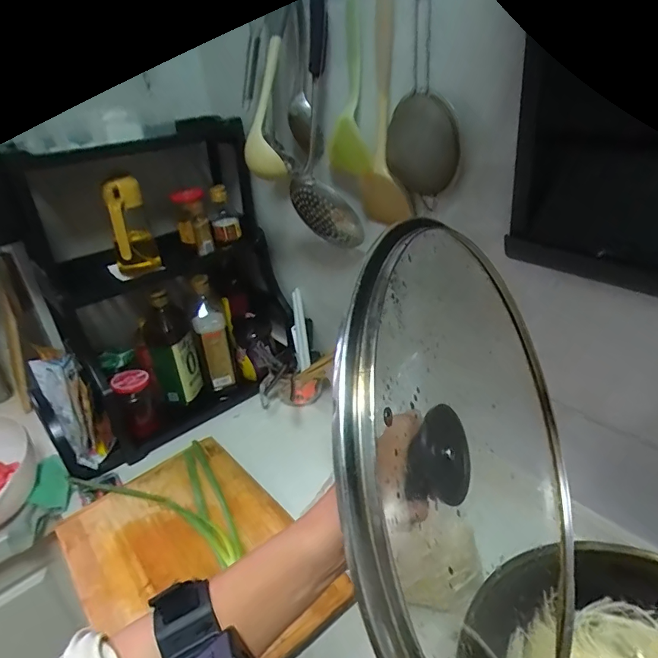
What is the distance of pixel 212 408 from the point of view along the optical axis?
956 millimetres

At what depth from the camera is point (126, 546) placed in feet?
2.255

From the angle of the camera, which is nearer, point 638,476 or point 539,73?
point 539,73

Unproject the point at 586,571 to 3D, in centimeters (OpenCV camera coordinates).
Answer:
(27.9, 26.3, 51.1)

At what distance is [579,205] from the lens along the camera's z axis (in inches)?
21.63

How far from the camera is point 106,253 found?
0.889 metres

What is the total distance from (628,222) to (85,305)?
801 millimetres

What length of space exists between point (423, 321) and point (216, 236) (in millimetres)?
676

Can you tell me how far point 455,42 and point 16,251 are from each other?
69.0 cm

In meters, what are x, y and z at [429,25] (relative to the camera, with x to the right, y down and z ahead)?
(0.120, -0.364, 0.564)

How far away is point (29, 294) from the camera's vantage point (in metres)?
0.832

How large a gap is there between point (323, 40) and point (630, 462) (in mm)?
720

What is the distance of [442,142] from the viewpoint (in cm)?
60.5

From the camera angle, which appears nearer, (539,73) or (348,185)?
(539,73)

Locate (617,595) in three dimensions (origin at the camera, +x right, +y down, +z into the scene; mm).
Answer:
(305, 282, 499)

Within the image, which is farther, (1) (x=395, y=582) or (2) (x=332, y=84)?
(2) (x=332, y=84)

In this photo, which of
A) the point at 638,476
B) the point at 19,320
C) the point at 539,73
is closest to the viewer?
the point at 539,73

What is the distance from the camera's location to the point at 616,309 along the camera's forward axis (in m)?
0.564

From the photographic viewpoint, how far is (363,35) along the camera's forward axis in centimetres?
64.4

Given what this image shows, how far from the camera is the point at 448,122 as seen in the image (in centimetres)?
59.3

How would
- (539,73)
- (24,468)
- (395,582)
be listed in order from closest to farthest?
1. (395,582)
2. (539,73)
3. (24,468)

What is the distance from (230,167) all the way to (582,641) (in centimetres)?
92.0

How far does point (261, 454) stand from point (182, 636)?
0.750 m
